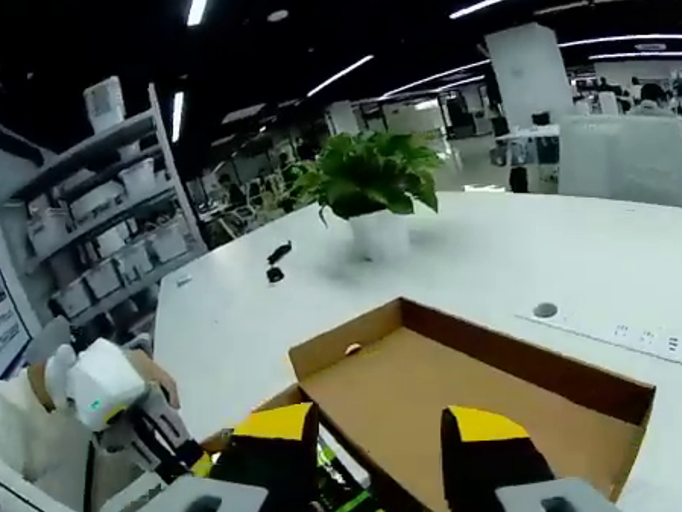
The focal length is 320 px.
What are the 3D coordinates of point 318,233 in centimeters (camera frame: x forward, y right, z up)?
(128.4, -9.1, 9.1)

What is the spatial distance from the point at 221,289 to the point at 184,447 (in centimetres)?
81.3

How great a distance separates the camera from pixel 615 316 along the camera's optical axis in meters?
0.328

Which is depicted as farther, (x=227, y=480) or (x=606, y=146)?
(x=606, y=146)

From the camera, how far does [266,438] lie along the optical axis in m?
0.083

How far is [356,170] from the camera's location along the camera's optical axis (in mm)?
697

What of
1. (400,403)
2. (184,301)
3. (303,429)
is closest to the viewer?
(303,429)

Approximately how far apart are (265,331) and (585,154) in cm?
106.0

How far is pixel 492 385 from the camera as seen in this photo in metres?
0.252

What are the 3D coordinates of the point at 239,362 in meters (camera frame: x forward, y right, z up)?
(0.568, -0.197, -0.201)

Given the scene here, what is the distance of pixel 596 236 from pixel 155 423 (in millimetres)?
830

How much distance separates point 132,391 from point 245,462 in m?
0.222

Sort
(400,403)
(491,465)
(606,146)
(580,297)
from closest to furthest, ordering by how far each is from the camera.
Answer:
1. (491,465)
2. (400,403)
3. (580,297)
4. (606,146)

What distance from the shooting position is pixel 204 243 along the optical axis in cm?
218.7

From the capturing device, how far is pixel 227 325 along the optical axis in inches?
28.86

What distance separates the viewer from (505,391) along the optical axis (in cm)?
24.1

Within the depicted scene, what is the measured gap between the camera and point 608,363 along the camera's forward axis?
0.271 meters

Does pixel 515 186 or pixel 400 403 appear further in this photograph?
pixel 515 186

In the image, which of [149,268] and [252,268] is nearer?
[252,268]

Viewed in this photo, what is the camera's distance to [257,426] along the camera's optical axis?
0.090 m

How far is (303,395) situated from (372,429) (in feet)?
0.334

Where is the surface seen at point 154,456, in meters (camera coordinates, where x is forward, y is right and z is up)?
(0.227, -0.187, -0.191)

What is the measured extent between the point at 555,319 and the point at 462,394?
0.243 metres
